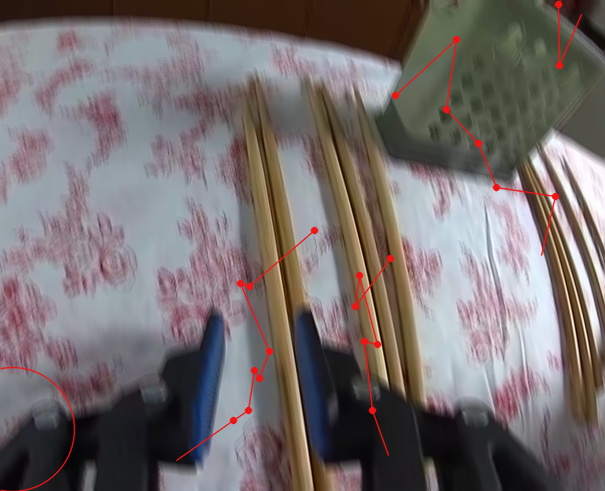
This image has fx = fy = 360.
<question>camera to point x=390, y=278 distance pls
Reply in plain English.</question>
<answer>The camera is 178 mm from point x=390, y=278.</answer>
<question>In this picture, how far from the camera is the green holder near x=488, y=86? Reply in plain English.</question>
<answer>Close to 183 mm.</answer>
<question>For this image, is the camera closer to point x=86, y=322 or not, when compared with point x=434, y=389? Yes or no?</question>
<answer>Yes</answer>
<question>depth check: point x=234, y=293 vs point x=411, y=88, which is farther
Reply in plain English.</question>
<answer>Point x=411, y=88 is the more distant one.</answer>
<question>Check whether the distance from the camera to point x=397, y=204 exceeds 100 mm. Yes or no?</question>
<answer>Yes</answer>
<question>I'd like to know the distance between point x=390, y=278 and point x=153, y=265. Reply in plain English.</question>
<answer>Looks like 114 mm.</answer>
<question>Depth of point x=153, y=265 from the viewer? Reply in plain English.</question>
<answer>About 146 mm.</answer>
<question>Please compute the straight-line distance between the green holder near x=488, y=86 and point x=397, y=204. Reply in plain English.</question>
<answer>96 mm or so.</answer>
